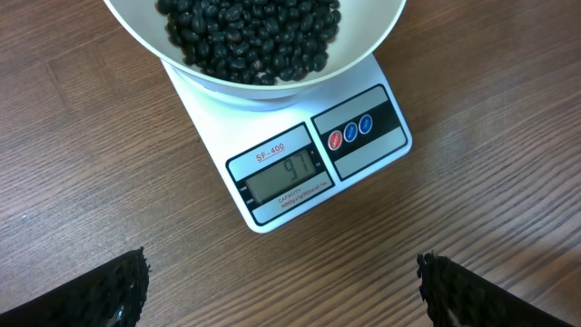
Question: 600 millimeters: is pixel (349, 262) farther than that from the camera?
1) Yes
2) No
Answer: 2

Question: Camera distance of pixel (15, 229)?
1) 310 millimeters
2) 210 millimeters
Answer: 2

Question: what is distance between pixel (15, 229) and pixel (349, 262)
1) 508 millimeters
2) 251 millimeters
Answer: 2

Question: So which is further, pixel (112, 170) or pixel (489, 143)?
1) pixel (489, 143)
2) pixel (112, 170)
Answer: 1

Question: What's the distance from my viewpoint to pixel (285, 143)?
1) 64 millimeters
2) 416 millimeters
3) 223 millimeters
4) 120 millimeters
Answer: 3

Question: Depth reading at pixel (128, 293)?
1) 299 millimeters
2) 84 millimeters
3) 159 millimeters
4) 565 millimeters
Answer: 2

